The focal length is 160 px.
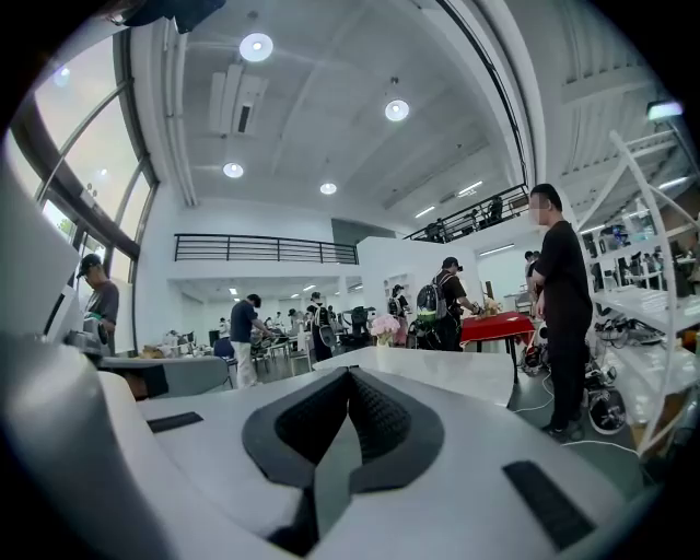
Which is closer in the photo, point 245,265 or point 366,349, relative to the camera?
point 366,349

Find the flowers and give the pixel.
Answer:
[384, 325]

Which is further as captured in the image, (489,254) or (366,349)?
(489,254)

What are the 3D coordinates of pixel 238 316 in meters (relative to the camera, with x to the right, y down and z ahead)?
(-1.536, 0.418, 2.009)

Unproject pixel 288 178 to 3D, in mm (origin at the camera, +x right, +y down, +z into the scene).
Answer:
(-2173, -3765, 4978)

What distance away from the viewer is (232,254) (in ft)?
13.083

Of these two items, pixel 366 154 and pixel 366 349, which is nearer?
pixel 366 349

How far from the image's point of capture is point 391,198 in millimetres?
6742

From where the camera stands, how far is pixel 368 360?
1123mm

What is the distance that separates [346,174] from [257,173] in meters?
3.011

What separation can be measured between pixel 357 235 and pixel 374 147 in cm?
334.2

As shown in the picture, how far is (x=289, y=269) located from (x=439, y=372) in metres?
4.632

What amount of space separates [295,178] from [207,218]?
10.378 feet

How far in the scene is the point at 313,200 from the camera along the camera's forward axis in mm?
5594

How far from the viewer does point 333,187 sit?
15.152ft

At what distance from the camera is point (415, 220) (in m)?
8.399

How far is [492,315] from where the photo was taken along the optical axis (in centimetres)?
167.7

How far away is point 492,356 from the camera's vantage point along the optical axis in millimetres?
718
